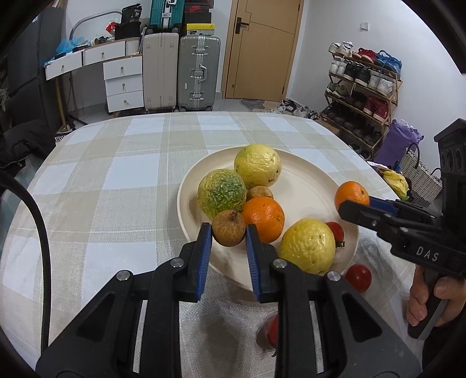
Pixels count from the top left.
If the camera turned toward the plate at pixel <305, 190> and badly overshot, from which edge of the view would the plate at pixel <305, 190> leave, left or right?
Left.
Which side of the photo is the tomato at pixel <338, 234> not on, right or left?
Left.
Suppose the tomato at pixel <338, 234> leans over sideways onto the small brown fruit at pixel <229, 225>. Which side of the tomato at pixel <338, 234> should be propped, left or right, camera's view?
Left.
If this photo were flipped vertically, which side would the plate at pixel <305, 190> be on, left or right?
Right.
